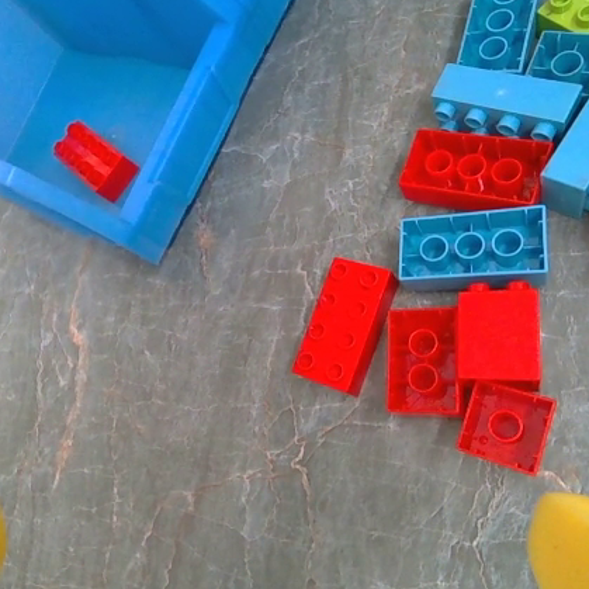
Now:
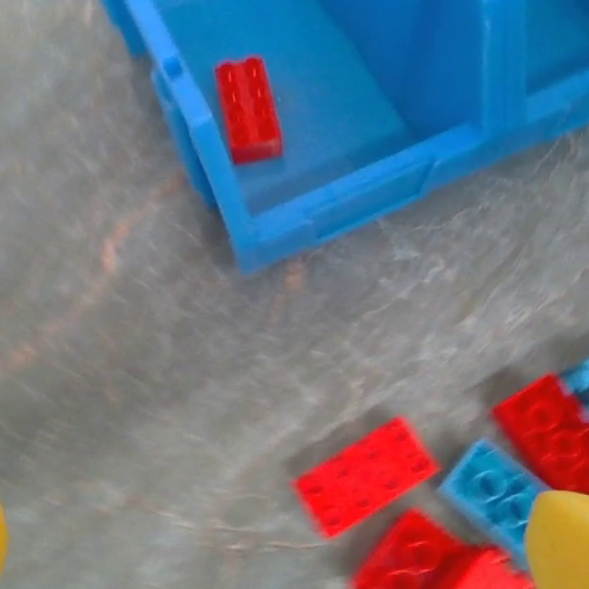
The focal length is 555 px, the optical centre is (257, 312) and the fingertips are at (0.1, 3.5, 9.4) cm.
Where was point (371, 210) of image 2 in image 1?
[207, 142]
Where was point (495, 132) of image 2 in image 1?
[239, 12]
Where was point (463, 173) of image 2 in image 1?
[252, 61]
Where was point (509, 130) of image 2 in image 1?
[247, 1]
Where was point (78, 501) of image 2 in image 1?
[165, 520]
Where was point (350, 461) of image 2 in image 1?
[319, 320]
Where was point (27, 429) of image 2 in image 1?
[101, 498]
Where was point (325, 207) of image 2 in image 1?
[162, 164]
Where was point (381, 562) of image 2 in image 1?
[398, 376]
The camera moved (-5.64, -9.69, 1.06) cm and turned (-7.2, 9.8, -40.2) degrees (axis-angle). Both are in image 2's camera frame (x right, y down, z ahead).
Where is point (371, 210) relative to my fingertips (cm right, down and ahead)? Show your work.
In image 1: (207, 142)
Lens distortion: small
With the camera's turn undone = (207, 142) rotated by (7.2, -9.8, 40.2) degrees = (267, 41)
Shift in y = 41 − 210 = -169 px
Pixels from centre = 41 − 312 = -271 px
Depth = (focal length × move down − pixels from centre × move ahead) ÷ shift = (555 × (-9.69) − (-271) × 1.06) ÷ (-169) = (-5377.95 − (-287.26)) ÷ (-169) = -5090.69 ÷ (-169) = 30.1 cm
Right of the camera = (x − centre x) × depth ÷ focal length = (371 − 257) × 30.1 ÷ 555 = 6.2 cm
Down from the camera = (y − centre y) × depth ÷ focal length = (210 − 312) × 30.1 ÷ 555 = -5.5 cm
Offset = (right, down, depth) − fingertips = (6.2, -5.5, 30.1) − (0.1, 3.5, 9.4) = (6.1, -9.0, 20.7) cm
Is that point where the fingertips would close? no
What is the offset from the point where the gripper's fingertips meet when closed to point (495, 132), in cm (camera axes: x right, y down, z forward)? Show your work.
In image 1: (239, 12)
Lens distortion: small
With the camera's turn undone = (239, 12) rotated by (7.2, -9.8, 40.2) degrees = (383, -43)
Shift in y = -43 − 132 = -175 px
Pixels from centre = -43 − 312 = -355 px
Depth = (focal length × move down − pixels from centre × move ahead) ÷ shift = (555 × (-9.69) − (-355) × 1.06) ÷ (-175) = (-5377.95 − (-376.3)) ÷ (-175) = -5001.65 ÷ (-175) = 28.6 cm
Right of the camera = (x − centre x) × depth ÷ focal length = (495 − 257) × 28.6 ÷ 555 = 12.3 cm
Down from the camera = (y − centre y) × depth ÷ focal length = (132 − 312) × 28.6 ÷ 555 = -9.3 cm
Offset = (right, down, depth) − fingertips = (12.3, -9.3, 28.6) − (0.1, 3.5, 9.4) = (12.2, -12.8, 19.2) cm
Is that point where the fingertips would close? no
